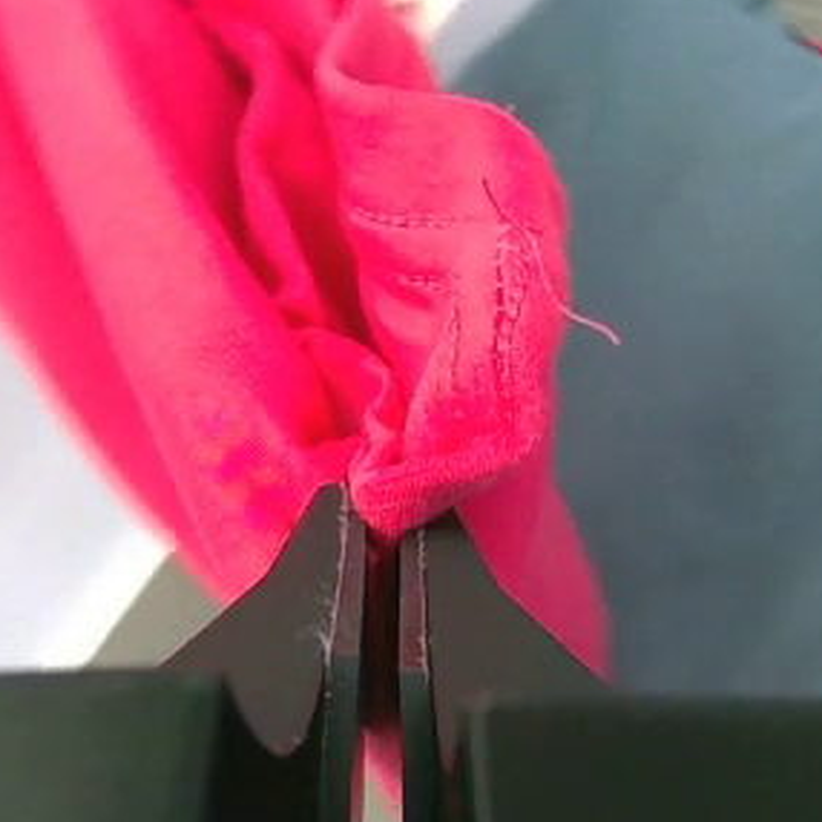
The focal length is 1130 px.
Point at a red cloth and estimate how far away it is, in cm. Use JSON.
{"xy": [274, 260], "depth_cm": 16.8}
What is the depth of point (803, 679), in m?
0.25
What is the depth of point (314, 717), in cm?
7.8
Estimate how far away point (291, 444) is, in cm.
14.9
